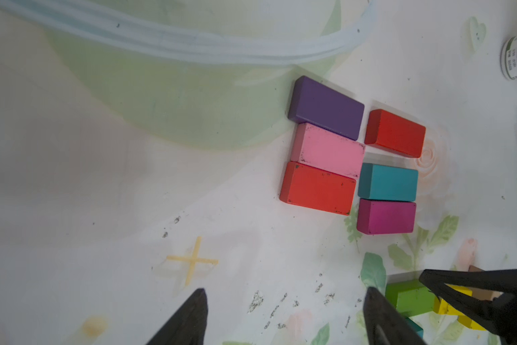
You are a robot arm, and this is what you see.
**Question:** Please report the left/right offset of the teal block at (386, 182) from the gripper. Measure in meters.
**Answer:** right: 0.089

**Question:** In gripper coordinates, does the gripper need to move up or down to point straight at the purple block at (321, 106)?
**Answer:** up

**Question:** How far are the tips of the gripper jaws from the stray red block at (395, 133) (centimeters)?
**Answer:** 17.0

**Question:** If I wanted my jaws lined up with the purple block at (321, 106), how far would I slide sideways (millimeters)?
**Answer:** right: 25

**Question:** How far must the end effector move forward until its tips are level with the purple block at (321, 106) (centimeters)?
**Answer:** 11.4

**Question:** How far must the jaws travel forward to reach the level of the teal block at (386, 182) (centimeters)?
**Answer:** 11.7

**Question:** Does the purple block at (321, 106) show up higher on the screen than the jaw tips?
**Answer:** yes

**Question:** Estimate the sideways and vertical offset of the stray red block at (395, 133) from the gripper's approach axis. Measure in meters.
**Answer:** right: 0.097, up: 0.026

